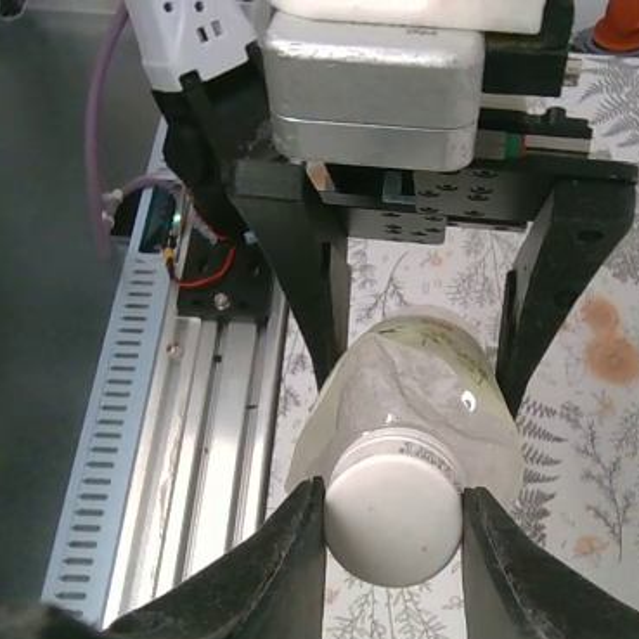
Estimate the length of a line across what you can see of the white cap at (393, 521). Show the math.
Physical size: about 2.8 cm
Endpoints: (393, 454), (393, 587)
Size in pixels = 587 - 454 = 133 px
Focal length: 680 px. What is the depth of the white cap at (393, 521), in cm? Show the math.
Depth = focal length * physical size / size in pixels = 680 * 2.8 / 133 = 14.3 cm
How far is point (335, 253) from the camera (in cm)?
22.9
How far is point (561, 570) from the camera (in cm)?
9.6
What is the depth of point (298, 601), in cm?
10.2
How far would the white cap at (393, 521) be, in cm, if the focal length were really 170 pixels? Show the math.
Depth = focal length * physical size / size in pixels = 170 * 2.8 / 133 = 3.6 cm
